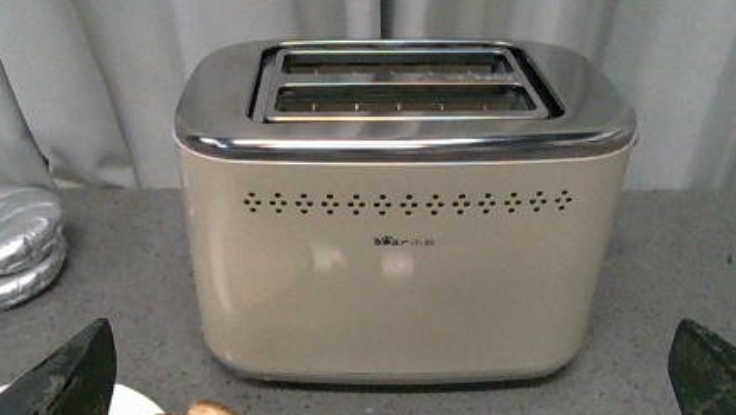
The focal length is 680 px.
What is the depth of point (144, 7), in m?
0.56
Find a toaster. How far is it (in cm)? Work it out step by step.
Pixel: (400, 202)
Opposite edges: (186, 211), (613, 211)
Span in pixels = 613 - 186 = 427 px
Physical span ≈ 22.9 cm
Distance from the camera = focal length · physical span / span in pixels = 680 · 22.9 / 427 = 36.5 cm
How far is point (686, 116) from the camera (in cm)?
59.6
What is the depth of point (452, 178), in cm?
33.4
